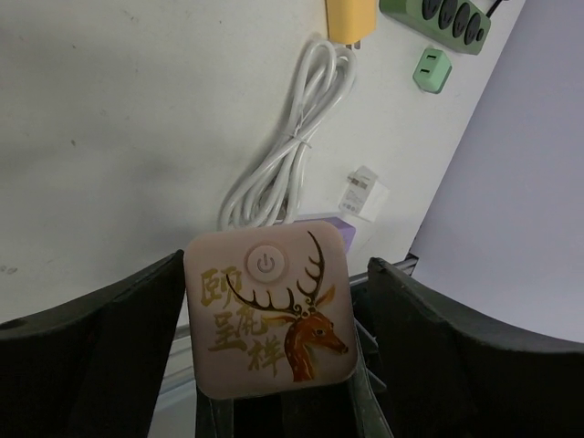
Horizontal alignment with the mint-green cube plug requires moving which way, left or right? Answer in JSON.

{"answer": "right"}

